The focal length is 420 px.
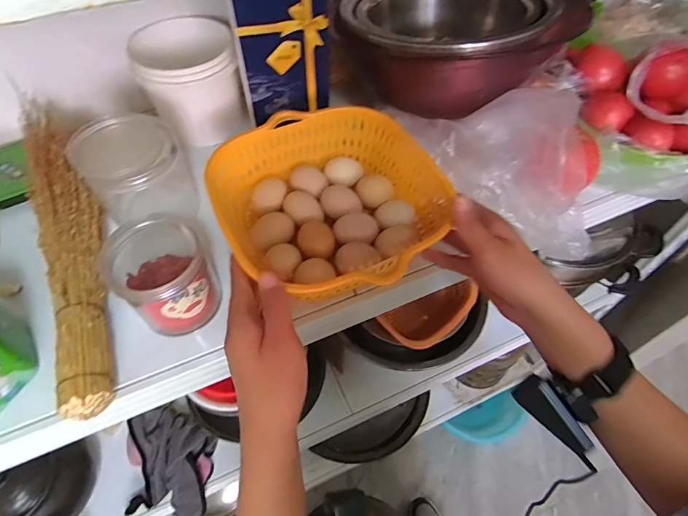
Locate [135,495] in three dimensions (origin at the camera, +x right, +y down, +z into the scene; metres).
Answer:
(-0.366, 0.417, 0.734)

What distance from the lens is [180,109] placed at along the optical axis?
524 millimetres

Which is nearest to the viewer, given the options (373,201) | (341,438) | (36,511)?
(373,201)

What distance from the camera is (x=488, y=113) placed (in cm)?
46.1

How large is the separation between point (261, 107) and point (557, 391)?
1.487 feet

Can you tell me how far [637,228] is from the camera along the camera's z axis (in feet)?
2.649

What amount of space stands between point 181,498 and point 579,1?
2.951 ft

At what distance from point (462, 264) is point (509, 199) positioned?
0.093 m

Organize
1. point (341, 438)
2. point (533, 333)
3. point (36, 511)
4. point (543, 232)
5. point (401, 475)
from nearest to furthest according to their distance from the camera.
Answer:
point (533, 333) < point (543, 232) < point (36, 511) < point (341, 438) < point (401, 475)

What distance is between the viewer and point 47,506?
0.648 meters

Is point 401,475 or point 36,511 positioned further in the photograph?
point 401,475

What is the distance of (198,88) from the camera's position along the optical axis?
515mm

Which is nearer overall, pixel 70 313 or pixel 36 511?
pixel 70 313

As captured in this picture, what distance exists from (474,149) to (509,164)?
45 millimetres

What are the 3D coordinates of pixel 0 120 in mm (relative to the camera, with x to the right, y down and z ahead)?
(-476, -191, 578)

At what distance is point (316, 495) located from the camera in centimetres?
132.6

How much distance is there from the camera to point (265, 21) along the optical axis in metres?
0.448

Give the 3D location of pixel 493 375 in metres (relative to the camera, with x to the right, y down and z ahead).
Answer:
(0.455, 0.358, 1.273)

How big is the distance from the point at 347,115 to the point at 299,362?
0.303 metres

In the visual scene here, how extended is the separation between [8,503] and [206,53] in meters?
0.722

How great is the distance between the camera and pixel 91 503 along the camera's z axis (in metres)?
0.721

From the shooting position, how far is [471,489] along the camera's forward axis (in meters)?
1.324

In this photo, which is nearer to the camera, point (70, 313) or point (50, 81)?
point (70, 313)
